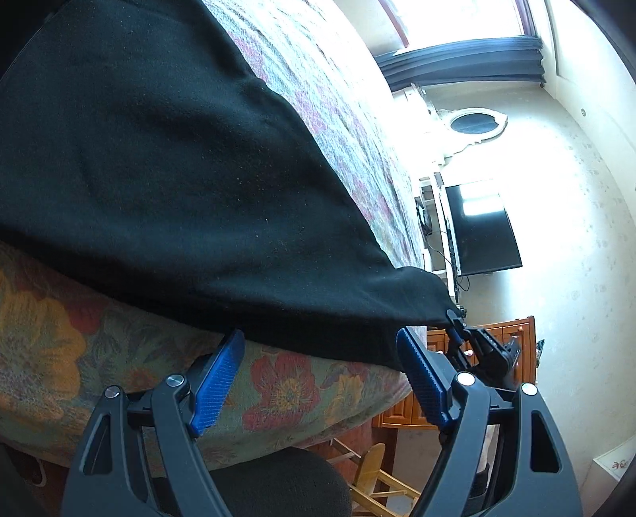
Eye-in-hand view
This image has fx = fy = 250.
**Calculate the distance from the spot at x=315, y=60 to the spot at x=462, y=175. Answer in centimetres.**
That's roughly 223.4 cm.

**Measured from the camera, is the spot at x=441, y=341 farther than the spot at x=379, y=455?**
Yes.

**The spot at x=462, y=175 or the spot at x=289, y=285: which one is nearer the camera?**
Closer: the spot at x=289, y=285

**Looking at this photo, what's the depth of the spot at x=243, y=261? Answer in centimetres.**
I'd say 11.6 cm.

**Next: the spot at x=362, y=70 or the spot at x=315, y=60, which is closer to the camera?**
Should be the spot at x=315, y=60.

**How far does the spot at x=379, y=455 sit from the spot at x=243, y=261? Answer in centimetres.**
My estimate is 101.1 cm.

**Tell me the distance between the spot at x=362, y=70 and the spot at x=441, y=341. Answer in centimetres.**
142.8 cm or so.

